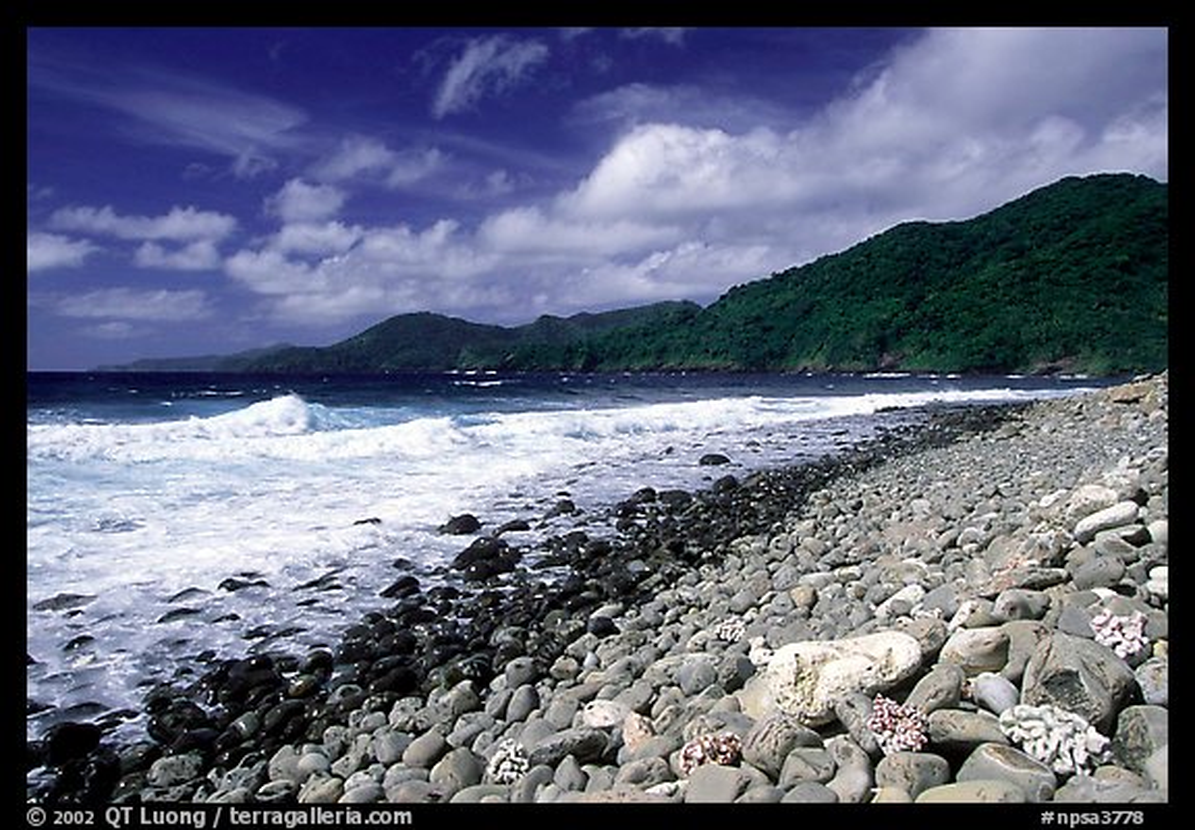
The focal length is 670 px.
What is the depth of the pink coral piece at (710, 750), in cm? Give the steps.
Edges: (677, 757), (742, 745)
Actual size: about 27.2 cm
Size in pixels = sqrt((742 - 677)^2 + (757 - 745)^2) = 66 px
Distance = focal length * actual size / size in pixels = 670 * 27.2 / 66 = 276.1 cm
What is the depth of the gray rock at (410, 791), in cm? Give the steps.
Edges: (386, 794), (441, 794)
Actual size: about 27.2 cm
Size in pixels = 441 - 386 = 55 px
Distance = focal length * actual size / size in pixels = 670 * 27.2 / 55 = 331.3 cm
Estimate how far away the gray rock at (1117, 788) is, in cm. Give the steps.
Edges: (1056, 791), (1166, 793)
Actual size: about 34.6 cm
Size in pixels = sqrt((1166 - 1056)^2 + (793 - 791)^2) = 110 px
Distance = focal length * actual size / size in pixels = 670 * 34.6 / 110 = 210.7 cm
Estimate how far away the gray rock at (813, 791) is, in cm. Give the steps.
Edges: (781, 798), (839, 798)
Actual size: about 20.8 cm
Size in pixels = 839 - 781 = 58 px
Distance = focal length * actual size / size in pixels = 670 * 20.8 / 58 = 240.3 cm
